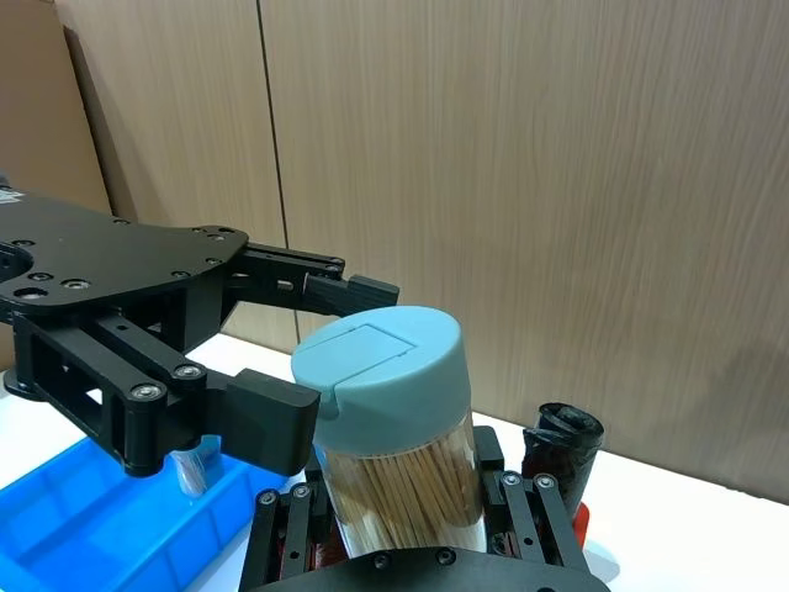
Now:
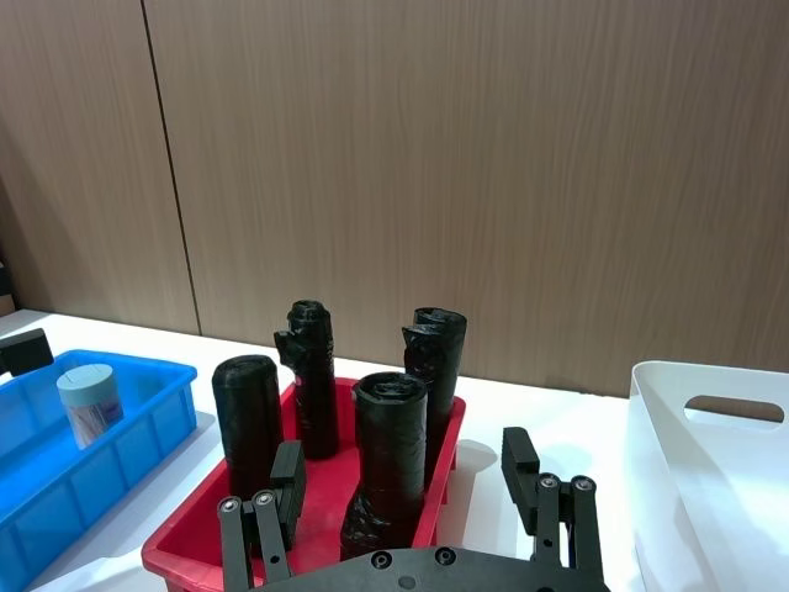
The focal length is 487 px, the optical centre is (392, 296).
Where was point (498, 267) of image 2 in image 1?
[637, 331]
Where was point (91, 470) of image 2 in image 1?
[188, 536]
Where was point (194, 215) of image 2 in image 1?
[299, 239]
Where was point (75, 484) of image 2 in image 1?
[172, 553]
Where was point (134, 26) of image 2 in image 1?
[250, 46]
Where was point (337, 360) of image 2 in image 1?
hidden
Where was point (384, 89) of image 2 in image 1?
[515, 120]
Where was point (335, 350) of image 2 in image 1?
hidden
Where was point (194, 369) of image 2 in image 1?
hidden
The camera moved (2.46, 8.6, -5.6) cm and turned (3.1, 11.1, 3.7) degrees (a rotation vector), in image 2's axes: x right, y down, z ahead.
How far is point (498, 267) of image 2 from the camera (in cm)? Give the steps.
In image 1: (637, 331)
Lens distortion: small
With the camera's turn undone = (637, 331) rotated by (-3.1, -11.1, -3.7) degrees = (531, 342)
Shift in y = 342 − 267 = 75 px
Pixels from centre = 342 − 296 = 46 px
Depth = (focal length × move down − pixels from centre × move ahead) / shift = (487 × 8.6 − 46 × (-5.6)) / 75 = (4188.2 − (-257.6)) / 75 = 4445.8 / 75 = 59.3 cm
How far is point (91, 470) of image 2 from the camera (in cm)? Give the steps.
In image 1: (188, 536)
Lens distortion: small
With the camera's turn undone = (188, 536) rotated by (-3.1, -11.1, -3.7) degrees = (77, 616)
Shift in y = 616 − 470 = 146 px
Pixels from centre = 616 − 296 = 320 px
Depth = (focal length × move down − pixels from centre × move ahead) / shift = (487 × 8.6 − 320 × (-5.6)) / 146 = (4188.2 − (-1792)) / 146 = 5980.2 / 146 = 41.0 cm
